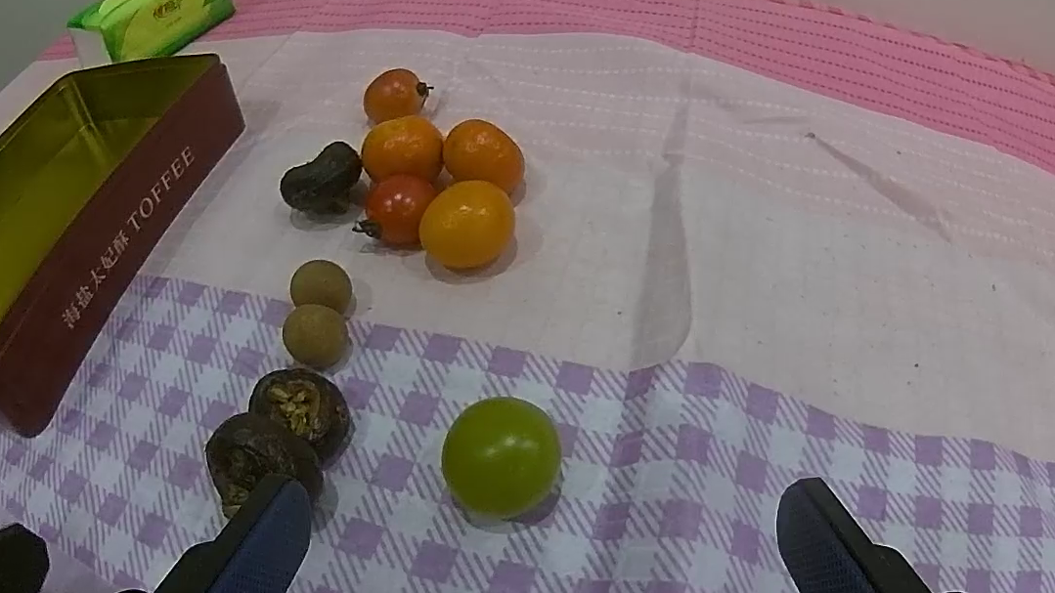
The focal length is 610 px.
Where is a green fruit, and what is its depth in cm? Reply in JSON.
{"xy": [501, 456], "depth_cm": 17.1}
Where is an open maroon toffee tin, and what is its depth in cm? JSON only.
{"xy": [129, 236], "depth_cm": 25.1}
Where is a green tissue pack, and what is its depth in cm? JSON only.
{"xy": [158, 7], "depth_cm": 38.5}
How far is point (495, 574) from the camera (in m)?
0.178
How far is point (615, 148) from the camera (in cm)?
30.3
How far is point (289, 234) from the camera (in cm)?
27.2
